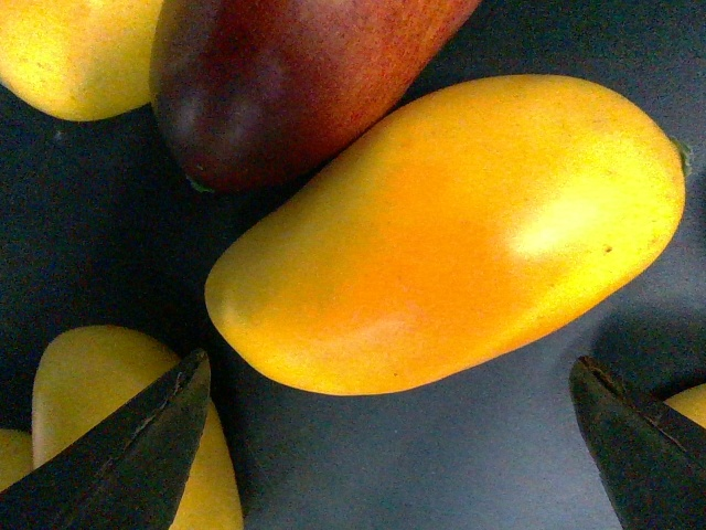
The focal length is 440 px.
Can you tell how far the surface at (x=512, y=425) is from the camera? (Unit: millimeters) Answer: ~133mm
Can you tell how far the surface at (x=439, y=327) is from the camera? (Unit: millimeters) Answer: ~91mm
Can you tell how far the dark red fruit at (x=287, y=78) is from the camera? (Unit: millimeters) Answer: ~86mm
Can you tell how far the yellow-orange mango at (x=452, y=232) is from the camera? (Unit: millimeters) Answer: ~86mm
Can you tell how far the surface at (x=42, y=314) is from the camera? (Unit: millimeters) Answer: ~181mm
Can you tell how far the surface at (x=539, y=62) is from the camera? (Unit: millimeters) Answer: ~111mm
